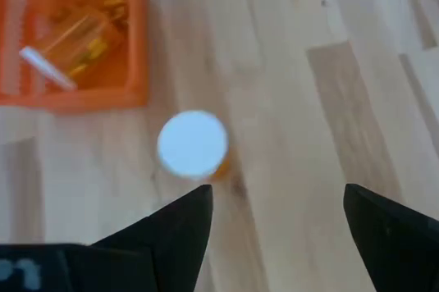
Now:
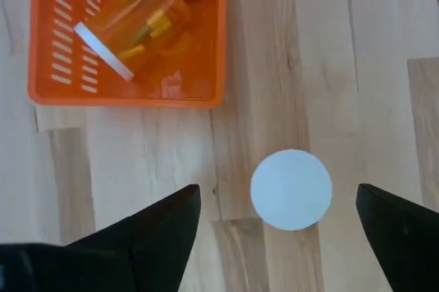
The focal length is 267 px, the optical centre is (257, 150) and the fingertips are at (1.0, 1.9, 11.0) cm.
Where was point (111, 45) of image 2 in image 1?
[54, 63]
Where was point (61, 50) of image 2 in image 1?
[9, 68]
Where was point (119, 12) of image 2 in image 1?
[57, 38]
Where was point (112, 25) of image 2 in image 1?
[53, 48]
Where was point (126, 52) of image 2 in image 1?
[71, 70]
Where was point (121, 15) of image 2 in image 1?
[59, 39]
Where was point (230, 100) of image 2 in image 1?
[161, 98]
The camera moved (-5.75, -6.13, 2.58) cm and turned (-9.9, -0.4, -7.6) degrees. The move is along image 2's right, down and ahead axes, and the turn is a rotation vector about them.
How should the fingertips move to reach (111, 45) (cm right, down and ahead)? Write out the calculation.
In image 1: (54, 63)
Lens distortion: small
Corrected for the turn = (54, 63) rotated by (9.9, 0.4, 7.6) degrees = (57, -20)
Shift in y = -20 - 45 = -65 px
Pixels from centre = -20 - 150 = -170 px
Depth = (focal length × move down - pixels from centre × move ahead) / shift = (267 × (-6.13) - (-170) × 2.58) / (-65) = (-1636.71 - (-438.6)) / (-65) = -1198.11 / (-65) = 18.4 cm
Right of the camera ≈ -10.2 cm
Down from the camera ≈ -7.3 cm
From the fingertips = (right, down, depth) - fingertips = (-10.2, -7.3, 18.4) - (1.0, 1.9, 11.0) = (-11.2, -9.2, 7.4) cm
Is that point where the fingertips would close? no
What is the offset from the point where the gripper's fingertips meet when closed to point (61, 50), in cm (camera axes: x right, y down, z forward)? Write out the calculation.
In image 1: (9, 68)
Lens distortion: small
Corrected for the turn = (9, 68) rotated by (9.9, 0.4, 7.6) degrees = (9, -21)
Shift in y = -21 - 50 = -71 px
Pixels from centre = -21 - 150 = -171 px
Depth = (focal length × move down - pixels from centre × move ahead) / shift = (267 × (-6.13) - (-171) × 2.58) / (-71) = (-1636.71 - (-441.18)) / (-71) = -1195.53 / (-71) = 16.8 cm
Right of the camera ≈ -12.5 cm
Down from the camera ≈ -6.4 cm
From the fingertips = (right, down, depth) - fingertips = (-12.5, -6.4, 16.8) - (1.0, 1.9, 11.0) = (-13.5, -8.3, 5.8) cm
Is that point where the fingertips would close? no
